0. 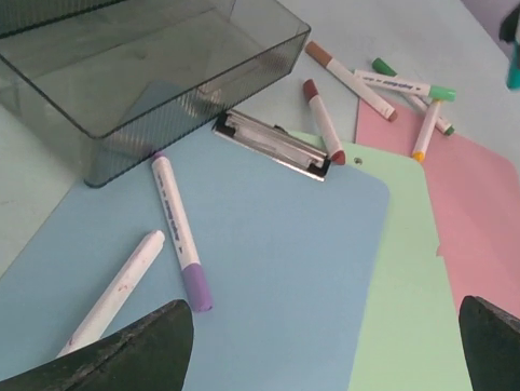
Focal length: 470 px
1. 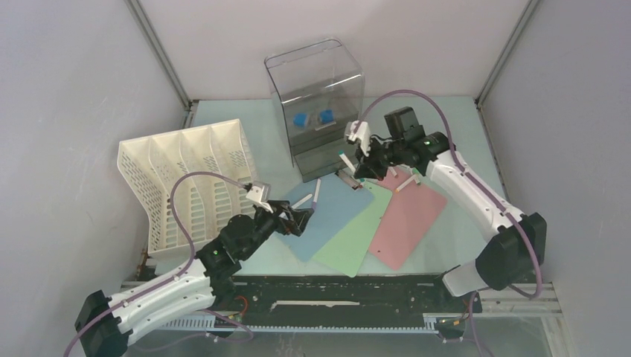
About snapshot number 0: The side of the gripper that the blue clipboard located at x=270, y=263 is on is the left.
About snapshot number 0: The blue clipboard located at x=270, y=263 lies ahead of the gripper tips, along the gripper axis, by 12.5 centimeters.
